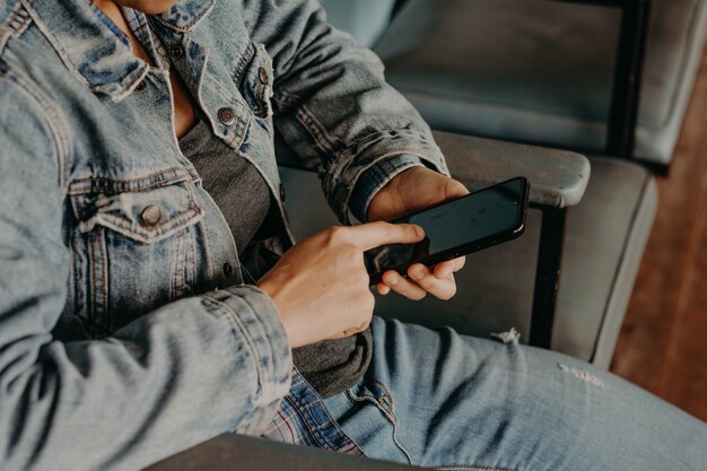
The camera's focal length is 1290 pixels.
At what distance from the camera does the dark grey inner shirt @ (x=245, y=226) appear?
A: 374.8 centimeters
B: 209.7 centimeters
C: 117.3 centimeters
D: 65.6 centimeters
Answer: C
Range to the black smartphone @ (x=461, y=226)?
A: 113.1 centimeters
B: 209.8 centimeters
Answer: A
I wonder which is bigger, the jacket cuff @ (x=372, y=157) or the black smartphone @ (x=461, y=226).
A: the black smartphone
B: the jacket cuff
Answer: A
distance camera the jacket cuff @ (x=372, y=157)
A: 61.8 centimeters
B: 124.4 centimeters
Answer: B
